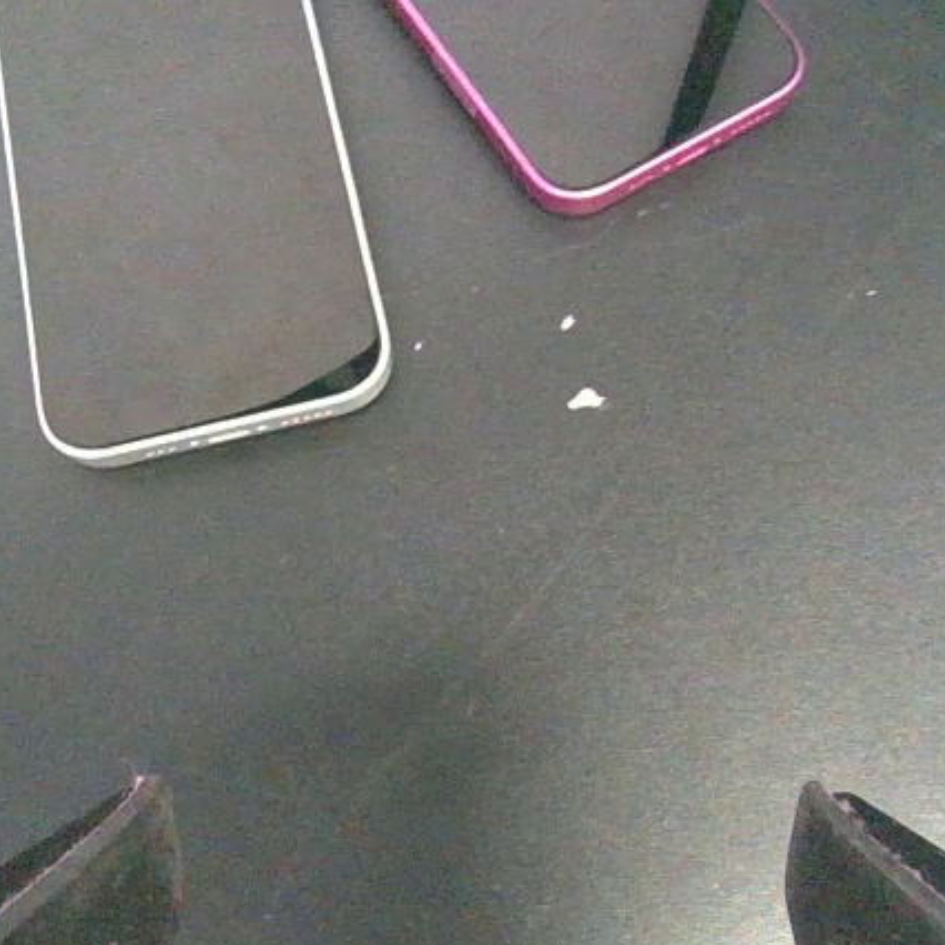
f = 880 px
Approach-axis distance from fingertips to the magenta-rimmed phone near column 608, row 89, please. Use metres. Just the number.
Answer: 0.145
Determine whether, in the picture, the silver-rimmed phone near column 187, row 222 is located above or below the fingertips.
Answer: above
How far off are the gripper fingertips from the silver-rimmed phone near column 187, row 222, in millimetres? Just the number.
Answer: 153
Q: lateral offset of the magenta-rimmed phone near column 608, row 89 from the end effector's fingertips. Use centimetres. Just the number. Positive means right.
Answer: 2.7
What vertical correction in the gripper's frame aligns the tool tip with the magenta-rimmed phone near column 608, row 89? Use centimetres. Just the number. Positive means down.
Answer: -7.8
